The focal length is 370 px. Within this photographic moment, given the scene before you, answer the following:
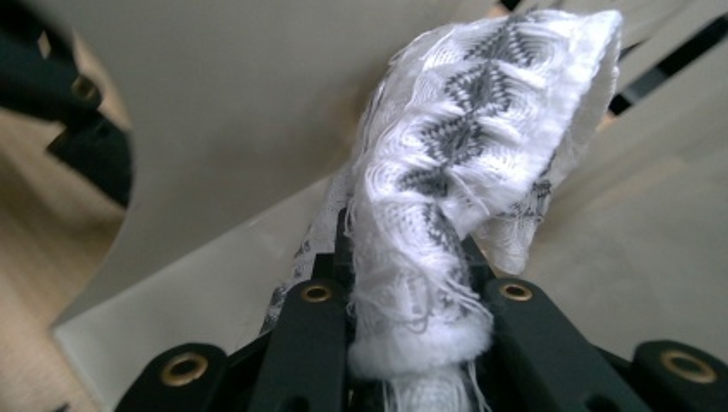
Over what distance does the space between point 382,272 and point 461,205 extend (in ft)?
0.08

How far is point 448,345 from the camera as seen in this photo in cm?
6.0

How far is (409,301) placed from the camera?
64mm

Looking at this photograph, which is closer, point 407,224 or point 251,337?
point 407,224

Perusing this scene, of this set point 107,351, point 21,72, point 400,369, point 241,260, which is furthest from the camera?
point 241,260

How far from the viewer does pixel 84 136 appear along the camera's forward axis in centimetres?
9.4

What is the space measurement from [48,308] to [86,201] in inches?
1.40

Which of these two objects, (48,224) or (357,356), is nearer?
(357,356)

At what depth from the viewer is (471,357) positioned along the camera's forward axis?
6.1cm

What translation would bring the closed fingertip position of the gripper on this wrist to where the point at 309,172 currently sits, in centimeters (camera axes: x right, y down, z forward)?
(-3.0, -2.0, 3.6)

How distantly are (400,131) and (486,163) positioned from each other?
0.02 meters

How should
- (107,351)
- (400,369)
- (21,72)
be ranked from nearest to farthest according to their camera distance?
(400,369), (21,72), (107,351)

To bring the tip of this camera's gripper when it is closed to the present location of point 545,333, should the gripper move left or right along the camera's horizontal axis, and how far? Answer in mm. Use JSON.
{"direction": "right", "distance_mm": 21}

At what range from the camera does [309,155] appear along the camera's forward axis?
0.14 metres

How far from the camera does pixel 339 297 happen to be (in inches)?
2.80

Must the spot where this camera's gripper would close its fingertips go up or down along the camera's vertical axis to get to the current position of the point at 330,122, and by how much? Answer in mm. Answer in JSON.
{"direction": "up", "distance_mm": 36}

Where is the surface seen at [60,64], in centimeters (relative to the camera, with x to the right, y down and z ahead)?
(-7.3, -3.4, 9.0)

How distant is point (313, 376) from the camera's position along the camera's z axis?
53mm

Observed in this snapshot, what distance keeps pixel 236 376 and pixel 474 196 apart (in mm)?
57

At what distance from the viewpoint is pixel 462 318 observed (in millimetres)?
64

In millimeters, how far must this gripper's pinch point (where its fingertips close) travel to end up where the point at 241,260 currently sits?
58

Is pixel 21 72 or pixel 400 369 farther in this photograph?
pixel 21 72

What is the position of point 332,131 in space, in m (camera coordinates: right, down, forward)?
(-0.011, -0.027, 0.136)

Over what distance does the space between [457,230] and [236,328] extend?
0.274 ft

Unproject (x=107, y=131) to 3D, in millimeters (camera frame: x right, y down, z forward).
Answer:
(-67, -20, 97)

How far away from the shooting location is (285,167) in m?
0.13
